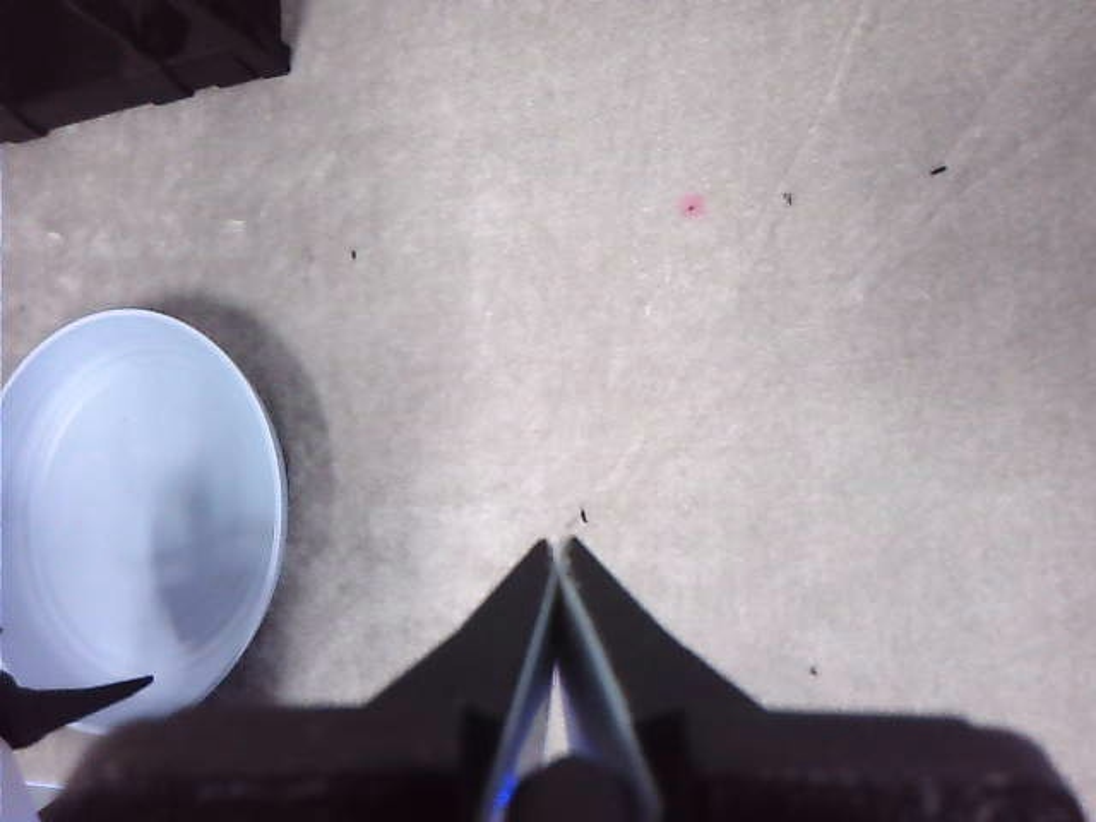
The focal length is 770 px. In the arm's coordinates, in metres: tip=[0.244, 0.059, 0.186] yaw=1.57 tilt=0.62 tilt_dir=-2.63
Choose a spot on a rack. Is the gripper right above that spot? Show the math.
Rack: at (136, 52)
Where the gripper would land: (710, 545)
Offset right in the image ≈ -0.258 m
Offset up in the image ≈ 0.229 m
Image right, in the arm's axes = (cos(yaw), sin(yaw)) = (cos(1.57), sin(1.57)) = (0.001, 1.000)
Image up, in the arm's axes = (-sin(yaw), cos(yaw)) = (-1.000, 0.001)
Move = offset right × image right + offset up × image up = -0.258 × (0.001, 1.000) + 0.229 × (-1.000, 0.001) = (-0.229, -0.258) m
Goal = tip + move = (0.244, 0.059) + (-0.229, -0.258) = (0.015, -0.199) m
Length of the move = √((-0.229)² + (-0.258)²) = 0.345 m
Lined up (within 0.02 m)? 0.345 ≥ 0.02, so no
